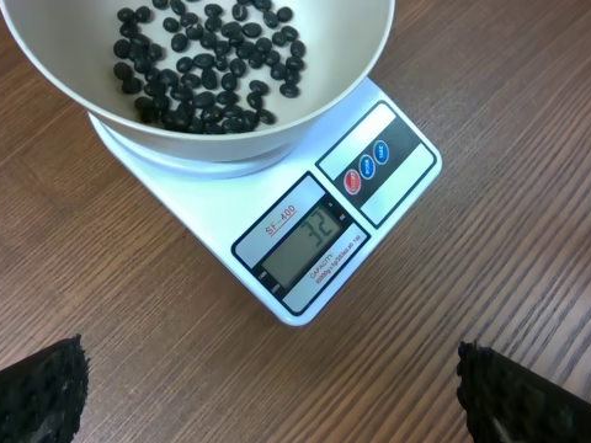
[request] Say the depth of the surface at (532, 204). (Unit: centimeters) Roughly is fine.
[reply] approximately 29cm
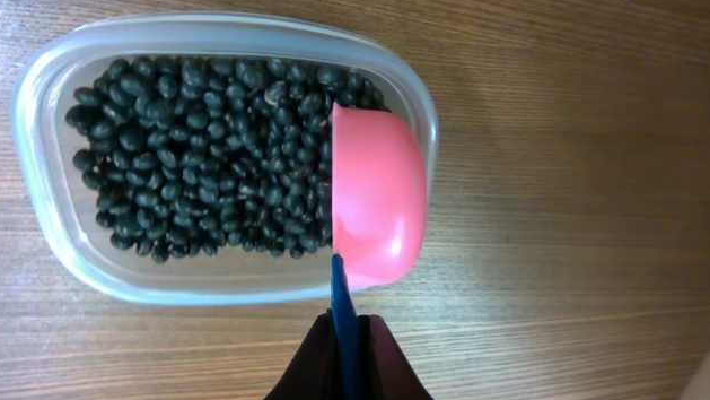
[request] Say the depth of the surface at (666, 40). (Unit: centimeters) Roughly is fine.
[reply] approximately 24cm
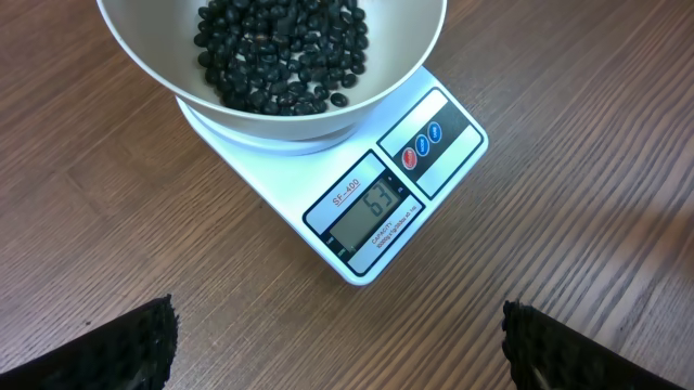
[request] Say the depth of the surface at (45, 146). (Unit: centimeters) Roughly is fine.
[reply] approximately 23cm
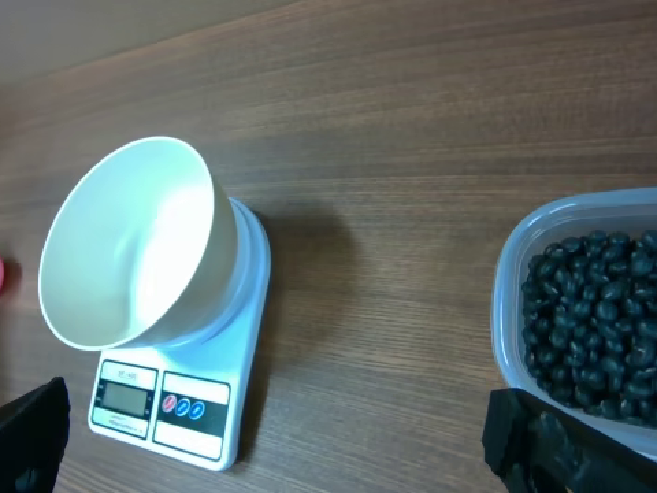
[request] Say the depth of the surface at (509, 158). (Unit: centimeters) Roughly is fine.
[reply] approximately 33cm
